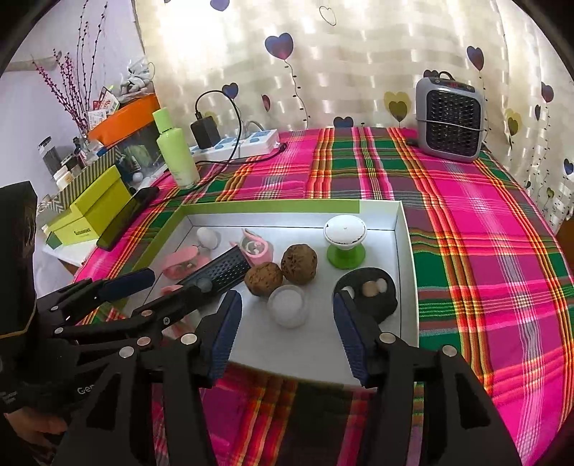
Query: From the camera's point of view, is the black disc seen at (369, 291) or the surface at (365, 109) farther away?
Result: the surface at (365, 109)
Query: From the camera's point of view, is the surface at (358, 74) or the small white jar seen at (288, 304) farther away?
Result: the surface at (358, 74)
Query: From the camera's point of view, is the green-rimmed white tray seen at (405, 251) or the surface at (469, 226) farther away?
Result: the surface at (469, 226)
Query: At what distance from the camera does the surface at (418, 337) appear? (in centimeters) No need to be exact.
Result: 9 centimeters
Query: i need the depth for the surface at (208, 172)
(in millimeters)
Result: 390 millimeters
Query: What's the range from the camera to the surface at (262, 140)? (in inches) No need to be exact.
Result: 15 inches
